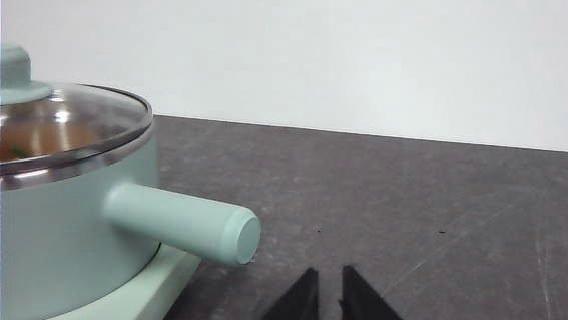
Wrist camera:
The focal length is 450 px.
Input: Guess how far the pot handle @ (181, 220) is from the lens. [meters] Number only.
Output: 0.24
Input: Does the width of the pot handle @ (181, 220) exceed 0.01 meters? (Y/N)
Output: Y
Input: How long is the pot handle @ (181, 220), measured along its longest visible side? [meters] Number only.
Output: 0.09
